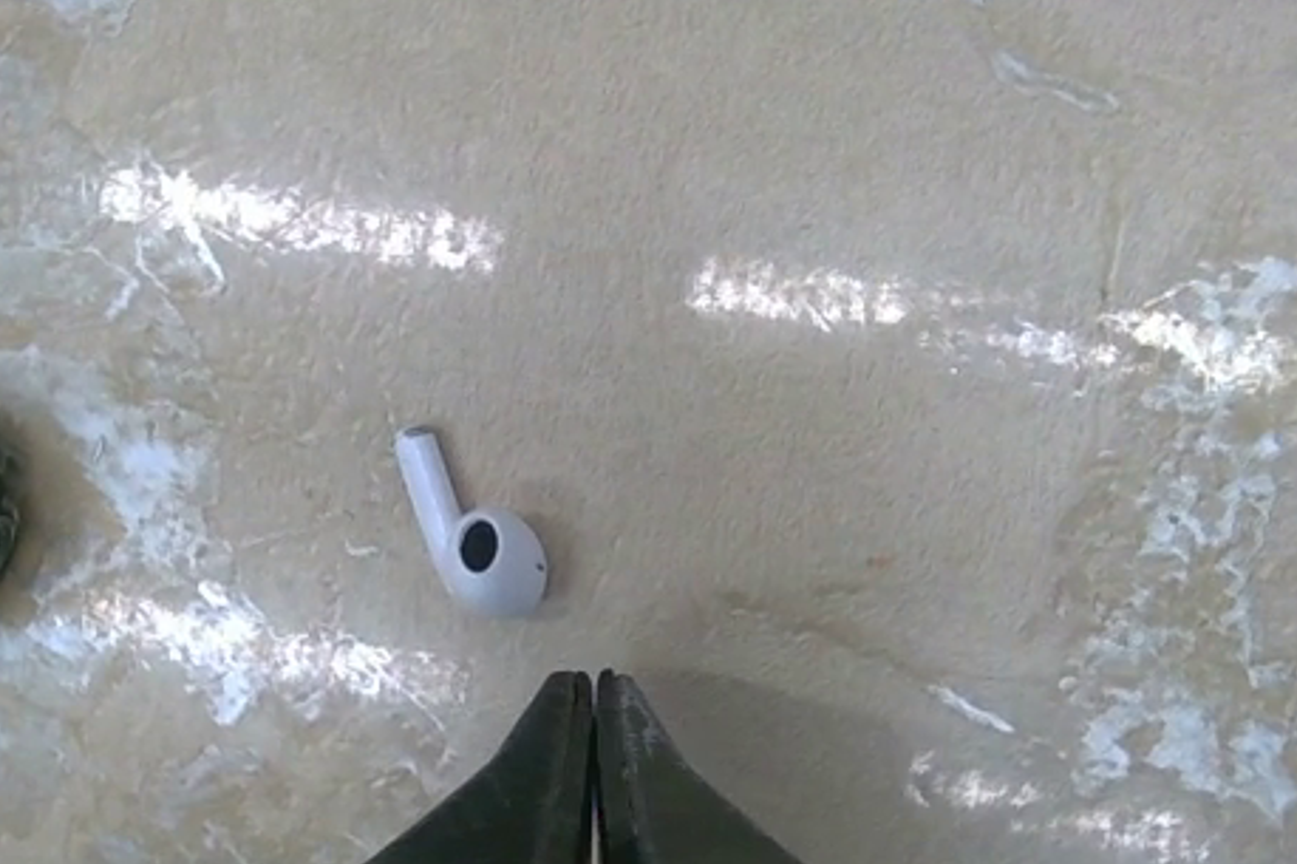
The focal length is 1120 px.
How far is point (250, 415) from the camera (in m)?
0.169
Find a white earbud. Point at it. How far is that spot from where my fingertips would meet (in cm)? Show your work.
Where the fingertips would meet: at (592, 698), depth ≈ 14.9 cm
White earbud: at (488, 559), depth ≈ 16.3 cm
Forward = object depth − fingertip depth = 16.3 − 14.9 = 1.4 cm
Right of the fingertips ≈ -1.5 cm
Down from the fingertips ≈ -1.9 cm
Total distance = √(forward² + right² + down²) = √(1.4² + (-1.5)² + (-1.9)²) = 2.8 cm
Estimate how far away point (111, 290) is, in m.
0.170
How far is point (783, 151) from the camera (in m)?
0.152
